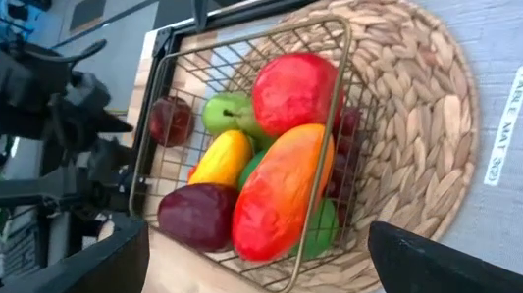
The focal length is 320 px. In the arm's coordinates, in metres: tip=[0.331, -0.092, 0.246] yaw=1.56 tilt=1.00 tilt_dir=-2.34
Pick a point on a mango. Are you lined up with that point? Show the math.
Mango: pixel (281, 200)
Where the gripper would land if lowered straight down: (465, 252)
Gap right in the picture ~ -0.075 m
Gap up in the picture ~ 0.036 m
Picture right, in the arm's axes = (cos(yaw), sin(yaw)) = (cos(1.56), sin(1.56)) = (0.011, 1.000)
Picture up, in the arm's axes = (-sin(yaw), cos(yaw)) = (-1.000, 0.011)
Move = gap right * picture right + gap up * picture up = -0.075 * (0.011, 1.000) + 0.036 * (-1.000, 0.011) = (-0.037, -0.075) m
New position = tip + move = (0.331, -0.092) + (-0.037, -0.075) = (0.294, -0.167) m
Distance to move = sqrt((-0.037)**2 + (-0.075)**2) = 0.084 m
Lined up (within 0.02 m)? 0.084 >= 0.02, so no
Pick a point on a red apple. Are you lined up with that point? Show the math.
Red apple: pixel (295, 90)
Where the gripper would land if lowered straight down: (465, 252)
Gap right in the picture ~ -0.065 m
Gap up in the picture ~ 0.127 m
Picture right, in the arm's axes = (cos(yaw), sin(yaw)) = (cos(1.56), sin(1.56)) = (0.011, 1.000)
Picture up, in the arm's axes = (-sin(yaw), cos(yaw)) = (-1.000, 0.011)
Move = gap right * picture right + gap up * picture up = -0.065 * (0.011, 1.000) + 0.127 * (-1.000, 0.011) = (-0.128, -0.064) m
New position = tip + move = (0.331, -0.092) + (-0.128, -0.064) = (0.203, -0.156) m
Distance to move = sqrt((-0.128)**2 + (-0.064)**2) = 0.143 m
Lined up (within 0.02 m)? 0.143 >= 0.02, so no
